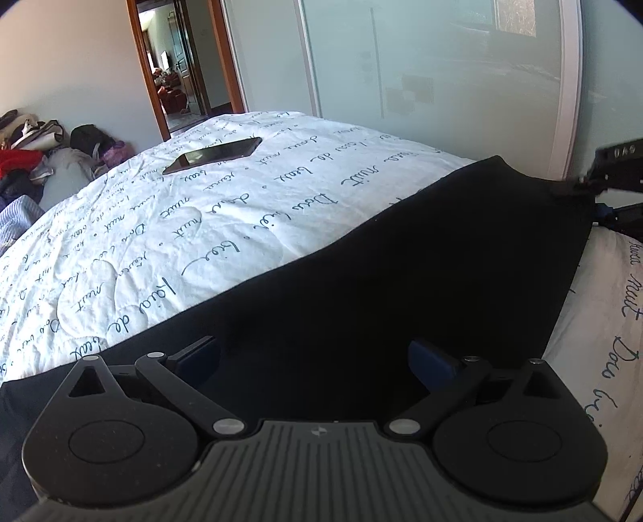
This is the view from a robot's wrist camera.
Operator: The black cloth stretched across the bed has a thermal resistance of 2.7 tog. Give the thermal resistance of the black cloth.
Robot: 2.7 tog
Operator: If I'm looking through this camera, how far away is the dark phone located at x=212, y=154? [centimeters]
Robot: approx. 42.2 centimetres
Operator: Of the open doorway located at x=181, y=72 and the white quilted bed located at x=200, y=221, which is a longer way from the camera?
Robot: the open doorway
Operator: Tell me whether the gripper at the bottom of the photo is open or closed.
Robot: The gripper is open.
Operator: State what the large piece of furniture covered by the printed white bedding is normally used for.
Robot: sleeping on
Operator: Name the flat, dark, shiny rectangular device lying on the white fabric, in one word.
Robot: phone
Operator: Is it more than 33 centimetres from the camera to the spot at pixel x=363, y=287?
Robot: no
